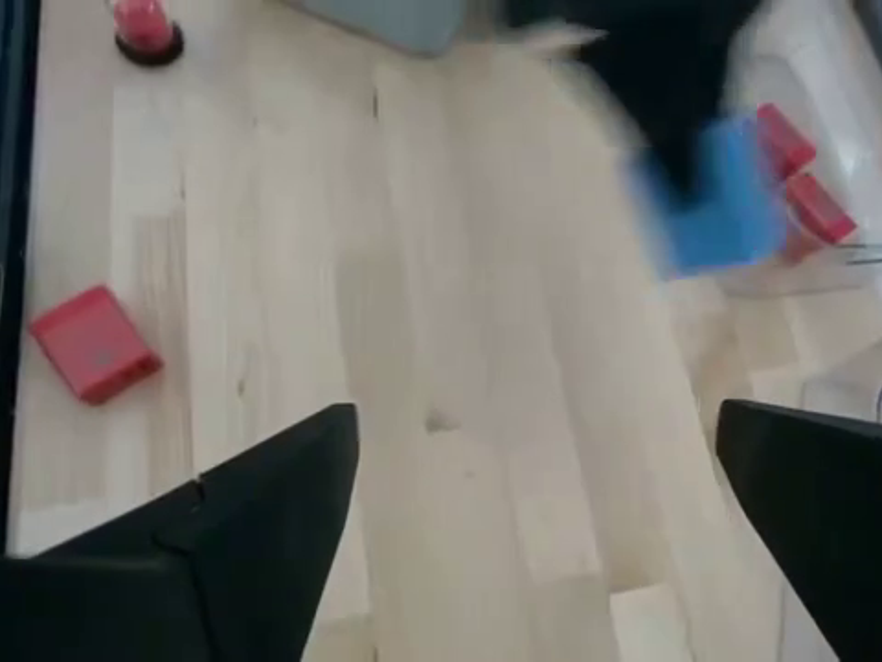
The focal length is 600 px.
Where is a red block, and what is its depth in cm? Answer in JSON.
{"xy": [101, 357], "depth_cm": 33.9}
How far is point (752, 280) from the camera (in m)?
0.460
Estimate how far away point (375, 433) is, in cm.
37.7
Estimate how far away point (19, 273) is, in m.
0.373
